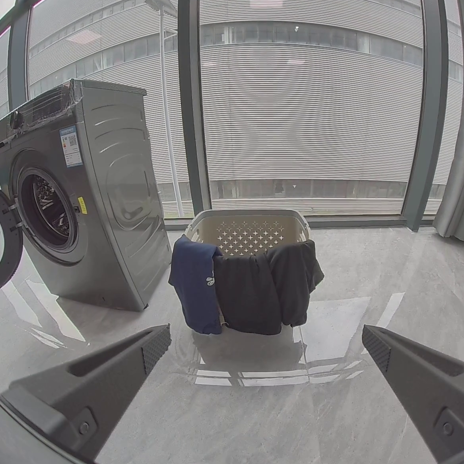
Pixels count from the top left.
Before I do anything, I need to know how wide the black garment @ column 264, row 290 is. 302mm
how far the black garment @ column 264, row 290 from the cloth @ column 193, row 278 200mm
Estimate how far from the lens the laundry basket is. 794mm
